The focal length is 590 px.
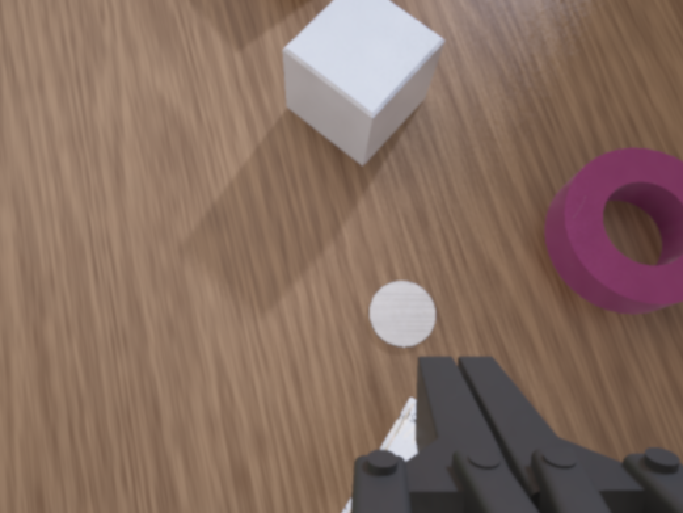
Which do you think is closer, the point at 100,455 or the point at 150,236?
the point at 100,455

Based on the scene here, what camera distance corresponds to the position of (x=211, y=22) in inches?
10.05

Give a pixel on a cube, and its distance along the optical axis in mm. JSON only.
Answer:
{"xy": [359, 70], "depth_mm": 205}

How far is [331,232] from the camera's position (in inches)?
9.12

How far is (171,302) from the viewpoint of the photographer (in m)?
0.22

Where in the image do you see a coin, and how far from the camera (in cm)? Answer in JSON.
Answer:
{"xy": [403, 314], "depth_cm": 22.2}

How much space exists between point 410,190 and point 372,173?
0.055 ft

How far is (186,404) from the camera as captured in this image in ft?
0.69

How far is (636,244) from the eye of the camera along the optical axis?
237 millimetres

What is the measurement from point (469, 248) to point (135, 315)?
0.426ft

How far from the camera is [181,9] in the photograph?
25.6 cm

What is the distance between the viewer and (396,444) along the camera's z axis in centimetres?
19.2

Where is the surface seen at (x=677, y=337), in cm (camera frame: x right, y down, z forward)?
(12.5, 3.0, 22.7)

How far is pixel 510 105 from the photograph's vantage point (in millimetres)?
251

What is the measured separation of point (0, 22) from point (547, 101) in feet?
0.78

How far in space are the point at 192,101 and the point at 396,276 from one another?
4.38 inches

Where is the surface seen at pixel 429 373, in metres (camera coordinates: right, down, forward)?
(0.018, 0.024, 0.122)
